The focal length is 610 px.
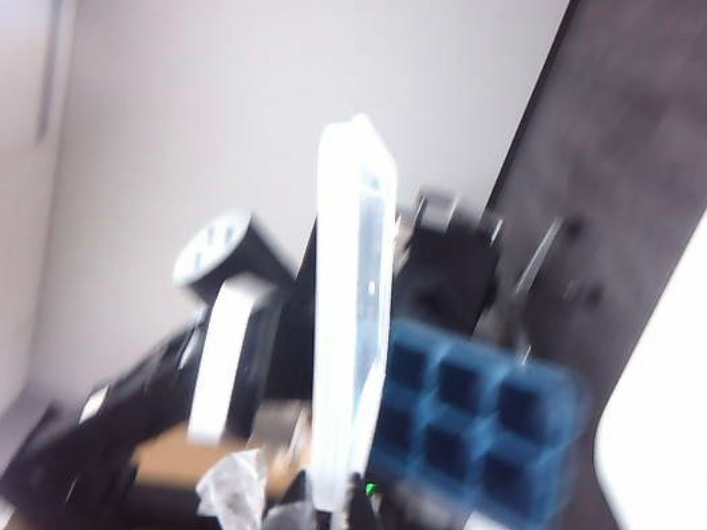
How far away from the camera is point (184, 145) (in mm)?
2944

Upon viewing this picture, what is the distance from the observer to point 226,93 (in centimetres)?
282.9

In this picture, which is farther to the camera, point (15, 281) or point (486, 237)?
point (15, 281)

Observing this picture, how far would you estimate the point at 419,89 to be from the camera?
275.7cm

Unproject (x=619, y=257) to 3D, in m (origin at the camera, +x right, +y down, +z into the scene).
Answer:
(0.718, -0.020, 1.617)

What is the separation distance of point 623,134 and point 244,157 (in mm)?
1770

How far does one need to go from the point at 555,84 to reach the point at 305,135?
1148 mm

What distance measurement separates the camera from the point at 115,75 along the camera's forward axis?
9.293 ft

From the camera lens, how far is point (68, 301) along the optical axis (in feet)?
10.865

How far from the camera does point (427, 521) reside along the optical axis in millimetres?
579

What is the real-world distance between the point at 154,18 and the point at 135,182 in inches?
30.69

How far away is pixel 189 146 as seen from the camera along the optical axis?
115.94 inches

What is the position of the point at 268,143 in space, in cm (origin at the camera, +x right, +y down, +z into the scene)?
(-40.5, -57.9, 291.5)

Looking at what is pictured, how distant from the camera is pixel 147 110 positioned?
2.889 metres

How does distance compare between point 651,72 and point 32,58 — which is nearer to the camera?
point 651,72

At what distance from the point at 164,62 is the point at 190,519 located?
260.0 cm

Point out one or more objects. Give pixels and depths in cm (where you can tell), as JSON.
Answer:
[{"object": "tray", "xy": [484, 434], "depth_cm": 26.7}, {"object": "lid", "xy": [354, 315]}]
